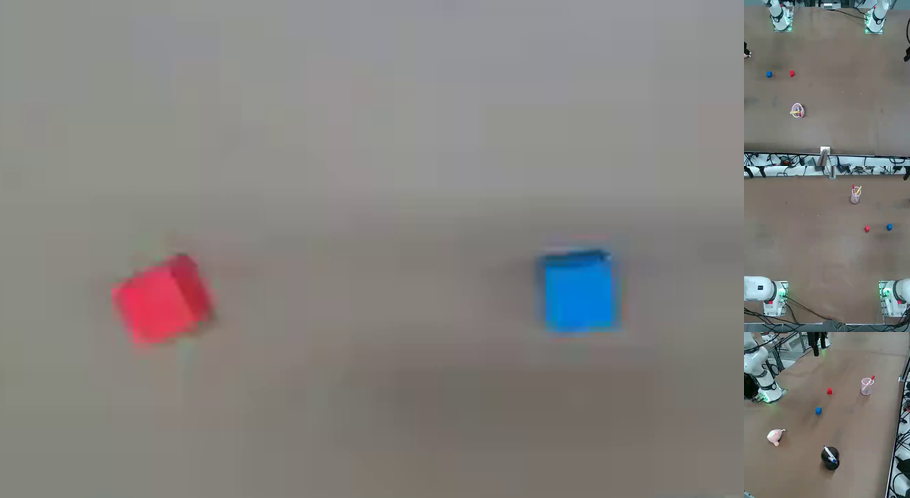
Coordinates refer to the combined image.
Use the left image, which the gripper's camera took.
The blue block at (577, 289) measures 4.1 centimeters across.
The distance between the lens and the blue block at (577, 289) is 55.3 centimeters.
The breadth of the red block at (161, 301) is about 4.8 centimeters.
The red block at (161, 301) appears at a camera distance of 55.6 centimeters.
